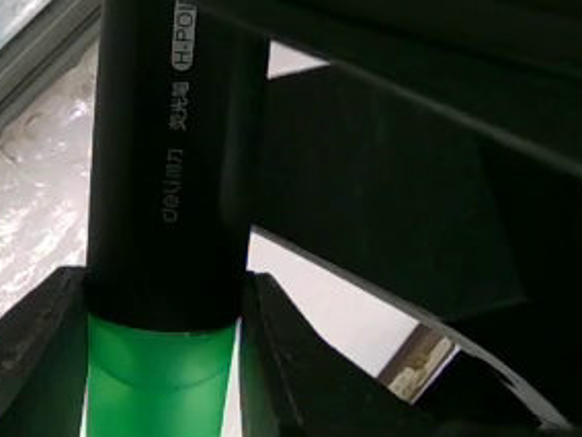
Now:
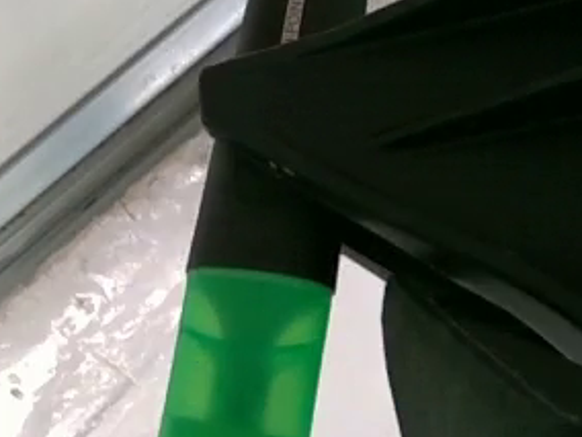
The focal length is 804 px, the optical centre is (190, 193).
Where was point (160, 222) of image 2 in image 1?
[45, 163]
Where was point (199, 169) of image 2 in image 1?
[84, 103]
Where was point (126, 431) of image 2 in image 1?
hidden
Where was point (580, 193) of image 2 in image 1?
moved
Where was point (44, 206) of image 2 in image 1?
out of view
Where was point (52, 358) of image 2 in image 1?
out of view
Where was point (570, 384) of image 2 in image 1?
on the gripper
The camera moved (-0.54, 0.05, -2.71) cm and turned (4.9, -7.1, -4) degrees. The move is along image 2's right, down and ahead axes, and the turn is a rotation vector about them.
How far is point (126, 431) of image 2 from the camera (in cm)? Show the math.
Match in image 1: hidden, so can't triangulate
Depth ≈ 43.4 cm
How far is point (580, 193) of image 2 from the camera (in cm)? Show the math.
Match in image 1: it moved, so can't triangulate
Depth ≈ 11.9 cm
